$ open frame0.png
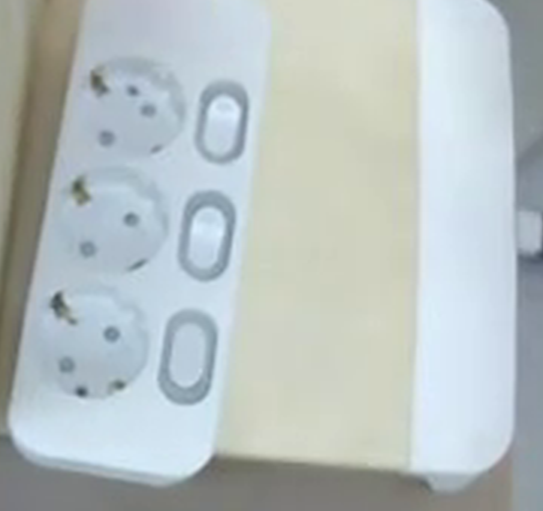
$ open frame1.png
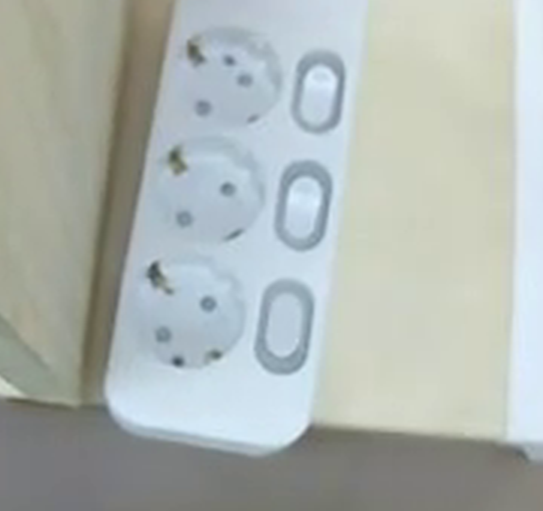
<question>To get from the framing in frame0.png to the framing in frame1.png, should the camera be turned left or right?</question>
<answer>Left</answer>
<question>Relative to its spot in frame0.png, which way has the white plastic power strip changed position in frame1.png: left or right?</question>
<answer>Right</answer>
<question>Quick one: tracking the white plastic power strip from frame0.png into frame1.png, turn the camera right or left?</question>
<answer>Right</answer>
